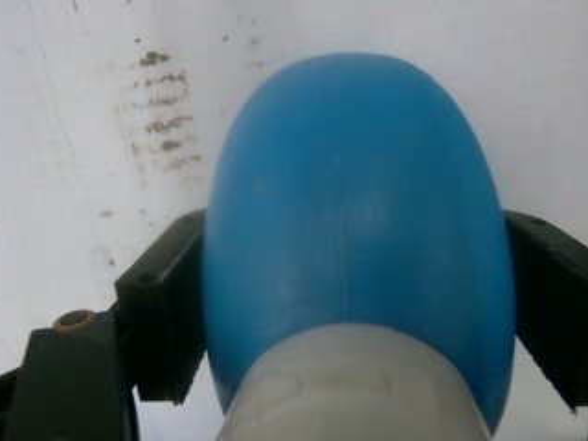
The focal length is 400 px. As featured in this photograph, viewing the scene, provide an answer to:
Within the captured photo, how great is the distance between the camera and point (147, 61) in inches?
8.44

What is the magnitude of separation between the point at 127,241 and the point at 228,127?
96 millimetres

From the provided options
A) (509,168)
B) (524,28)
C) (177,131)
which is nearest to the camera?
(524,28)

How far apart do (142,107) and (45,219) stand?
0.321 ft

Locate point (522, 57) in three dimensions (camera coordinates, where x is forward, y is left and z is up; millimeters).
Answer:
(186, -111, 79)

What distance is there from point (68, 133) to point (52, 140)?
0.012m

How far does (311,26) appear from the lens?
0.197 metres

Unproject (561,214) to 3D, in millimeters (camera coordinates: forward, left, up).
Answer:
(206, -144, 3)

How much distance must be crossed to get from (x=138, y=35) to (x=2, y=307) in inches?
8.05

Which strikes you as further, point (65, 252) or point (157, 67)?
point (65, 252)

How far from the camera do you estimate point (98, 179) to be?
0.784 feet

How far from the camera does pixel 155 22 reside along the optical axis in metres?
0.208

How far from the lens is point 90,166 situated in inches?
9.34

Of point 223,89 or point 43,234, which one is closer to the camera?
point 223,89

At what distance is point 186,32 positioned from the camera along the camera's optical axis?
0.678 ft

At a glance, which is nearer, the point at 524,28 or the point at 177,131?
the point at 524,28

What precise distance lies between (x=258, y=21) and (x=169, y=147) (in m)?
0.083

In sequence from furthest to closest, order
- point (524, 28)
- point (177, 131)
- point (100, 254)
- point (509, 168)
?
1. point (100, 254)
2. point (177, 131)
3. point (509, 168)
4. point (524, 28)

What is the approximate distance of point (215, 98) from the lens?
0.215 meters

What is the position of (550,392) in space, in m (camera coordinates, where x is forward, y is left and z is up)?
(0.239, -0.161, -0.108)

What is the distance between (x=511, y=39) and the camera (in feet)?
0.606

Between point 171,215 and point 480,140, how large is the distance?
0.177m

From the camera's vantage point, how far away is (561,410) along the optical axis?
242 millimetres
